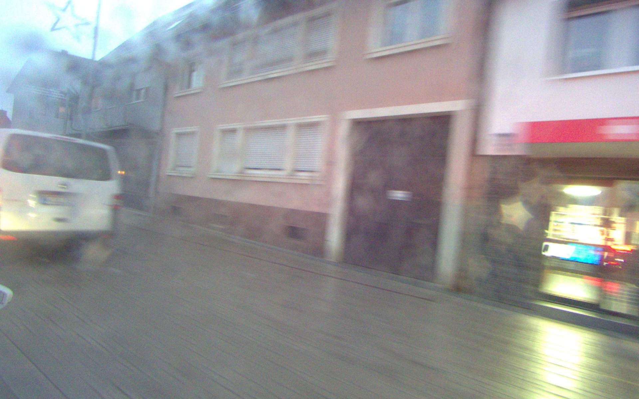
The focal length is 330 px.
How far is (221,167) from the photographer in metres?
11.3

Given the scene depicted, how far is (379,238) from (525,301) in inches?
122

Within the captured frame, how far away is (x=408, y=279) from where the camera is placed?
712cm

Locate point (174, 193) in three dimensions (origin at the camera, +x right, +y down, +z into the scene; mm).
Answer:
(-5668, -552, 12695)

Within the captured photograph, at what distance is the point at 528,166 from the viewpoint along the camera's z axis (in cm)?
578

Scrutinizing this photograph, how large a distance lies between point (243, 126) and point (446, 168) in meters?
6.48

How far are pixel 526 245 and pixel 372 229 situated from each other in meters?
3.17

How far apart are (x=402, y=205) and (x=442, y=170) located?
3.68 feet

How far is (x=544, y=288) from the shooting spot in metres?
5.89

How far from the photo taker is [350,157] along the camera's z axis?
27.2 feet

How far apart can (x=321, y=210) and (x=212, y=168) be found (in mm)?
4927

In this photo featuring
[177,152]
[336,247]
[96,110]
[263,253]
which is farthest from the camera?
[96,110]

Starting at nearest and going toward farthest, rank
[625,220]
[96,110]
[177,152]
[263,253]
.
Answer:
[625,220], [263,253], [177,152], [96,110]

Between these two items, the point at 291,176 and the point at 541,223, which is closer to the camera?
the point at 541,223

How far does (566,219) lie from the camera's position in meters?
5.83

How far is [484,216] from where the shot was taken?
243 inches

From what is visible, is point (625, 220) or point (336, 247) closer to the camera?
point (625, 220)

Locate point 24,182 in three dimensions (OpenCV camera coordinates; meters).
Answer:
(-4.36, -0.37, 4.82)

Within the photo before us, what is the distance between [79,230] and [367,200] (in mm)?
5718

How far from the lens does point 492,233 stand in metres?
6.12

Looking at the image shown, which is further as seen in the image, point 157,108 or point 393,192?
point 157,108

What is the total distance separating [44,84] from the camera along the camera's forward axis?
26.8m

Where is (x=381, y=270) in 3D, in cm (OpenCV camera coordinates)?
(141, 139, 763)
